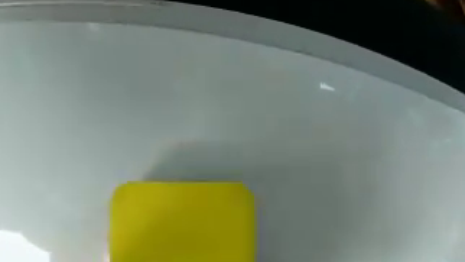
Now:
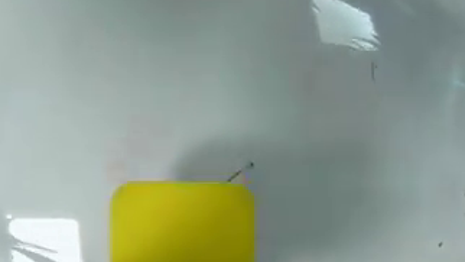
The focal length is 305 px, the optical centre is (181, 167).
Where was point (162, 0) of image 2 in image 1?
out of view
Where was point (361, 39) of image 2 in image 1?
out of view
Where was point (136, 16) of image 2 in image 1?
out of view
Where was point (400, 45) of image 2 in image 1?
out of view
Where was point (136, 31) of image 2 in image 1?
out of view
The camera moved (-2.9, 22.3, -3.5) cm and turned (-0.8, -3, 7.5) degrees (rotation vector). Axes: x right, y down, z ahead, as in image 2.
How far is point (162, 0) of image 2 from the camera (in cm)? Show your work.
Match in image 1: out of view, so can't triangulate
Estimated depth ≈ 17.0 cm
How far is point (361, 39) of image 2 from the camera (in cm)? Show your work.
Match in image 1: out of view, so can't triangulate
Estimated depth ≈ 17.1 cm
